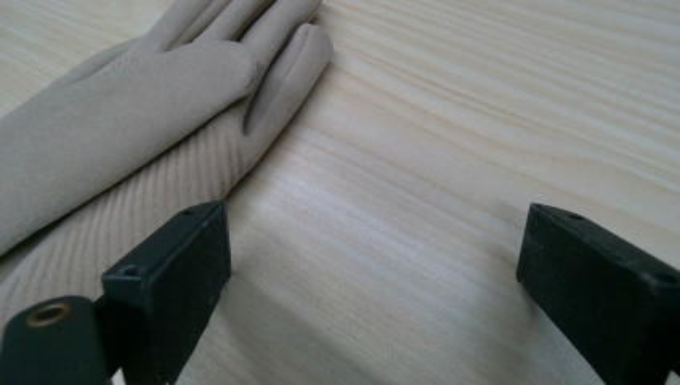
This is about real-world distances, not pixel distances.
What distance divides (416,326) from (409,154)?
5.7 cm

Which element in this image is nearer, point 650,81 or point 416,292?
point 416,292

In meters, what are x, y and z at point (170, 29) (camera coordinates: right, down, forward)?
(-0.066, -0.064, 0.135)

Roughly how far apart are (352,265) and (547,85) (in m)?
0.106

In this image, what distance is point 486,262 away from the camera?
0.106 m

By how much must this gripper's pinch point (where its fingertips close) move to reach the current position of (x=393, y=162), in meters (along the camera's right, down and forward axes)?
(0.010, -0.017, 0.010)

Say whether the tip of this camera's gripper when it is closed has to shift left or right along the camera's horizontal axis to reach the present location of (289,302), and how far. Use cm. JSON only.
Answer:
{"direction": "left", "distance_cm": 2.3}

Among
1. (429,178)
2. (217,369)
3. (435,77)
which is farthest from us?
(435,77)

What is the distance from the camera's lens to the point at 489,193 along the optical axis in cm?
11.6

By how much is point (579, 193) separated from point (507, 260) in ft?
0.120

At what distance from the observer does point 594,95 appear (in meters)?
0.134

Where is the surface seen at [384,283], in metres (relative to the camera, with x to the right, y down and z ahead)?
(0.013, 0.027, 0.103)

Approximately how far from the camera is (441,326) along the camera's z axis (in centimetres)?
9.8

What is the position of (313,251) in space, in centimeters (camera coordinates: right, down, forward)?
(-0.8, 1.8, 10.7)

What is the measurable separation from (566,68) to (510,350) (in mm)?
114

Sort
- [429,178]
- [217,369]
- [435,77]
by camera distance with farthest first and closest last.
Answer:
[435,77], [429,178], [217,369]

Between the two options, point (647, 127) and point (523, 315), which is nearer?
point (523, 315)

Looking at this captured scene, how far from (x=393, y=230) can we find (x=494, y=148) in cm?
4.9

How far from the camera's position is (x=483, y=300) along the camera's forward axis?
10.0 cm

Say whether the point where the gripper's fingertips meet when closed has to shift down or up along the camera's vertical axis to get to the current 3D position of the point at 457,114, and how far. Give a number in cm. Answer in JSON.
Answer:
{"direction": "up", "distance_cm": 3.6}

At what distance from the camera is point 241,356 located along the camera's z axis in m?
0.095

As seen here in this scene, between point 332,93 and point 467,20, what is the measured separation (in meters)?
0.075

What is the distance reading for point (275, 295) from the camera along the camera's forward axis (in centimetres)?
10.2

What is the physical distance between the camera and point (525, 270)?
0.308 feet

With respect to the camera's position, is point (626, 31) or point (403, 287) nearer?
point (403, 287)

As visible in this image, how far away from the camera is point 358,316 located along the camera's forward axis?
0.099m

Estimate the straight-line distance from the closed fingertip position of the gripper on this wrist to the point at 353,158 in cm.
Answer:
2.2
